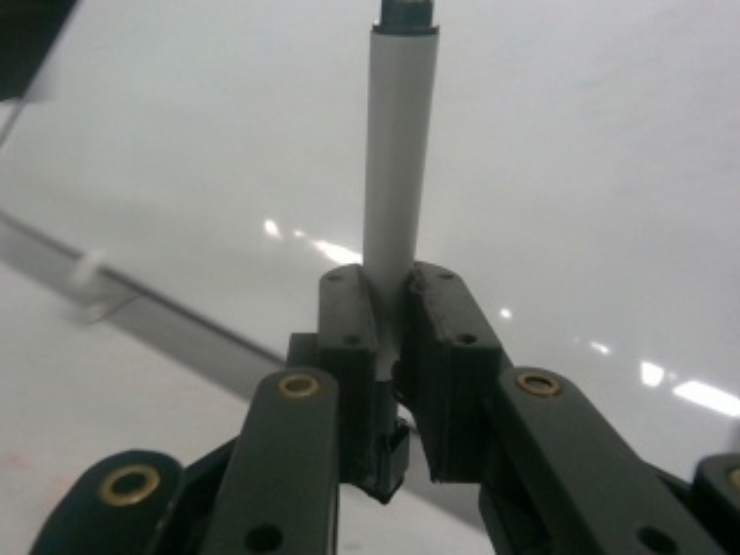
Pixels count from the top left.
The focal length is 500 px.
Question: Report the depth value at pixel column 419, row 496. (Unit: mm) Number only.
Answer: 208

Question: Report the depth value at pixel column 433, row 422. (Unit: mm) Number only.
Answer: 81

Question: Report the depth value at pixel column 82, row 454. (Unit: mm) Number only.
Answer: 206

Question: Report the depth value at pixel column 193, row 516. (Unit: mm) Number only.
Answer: 59

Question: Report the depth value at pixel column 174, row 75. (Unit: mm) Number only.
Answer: 273

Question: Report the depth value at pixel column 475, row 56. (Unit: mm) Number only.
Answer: 231

